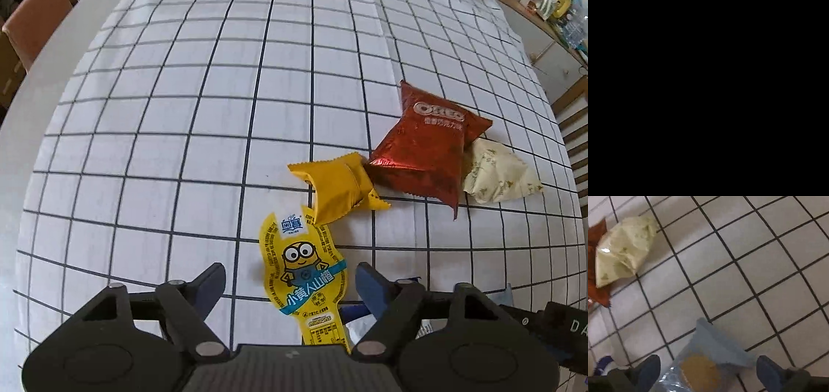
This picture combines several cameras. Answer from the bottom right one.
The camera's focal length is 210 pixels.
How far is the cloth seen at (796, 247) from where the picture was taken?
18 cm
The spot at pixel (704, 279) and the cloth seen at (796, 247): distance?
9 cm
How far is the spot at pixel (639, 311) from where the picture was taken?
20 cm
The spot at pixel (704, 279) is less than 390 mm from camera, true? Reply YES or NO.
YES
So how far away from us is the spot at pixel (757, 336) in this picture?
17 cm
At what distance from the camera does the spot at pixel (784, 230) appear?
19 cm
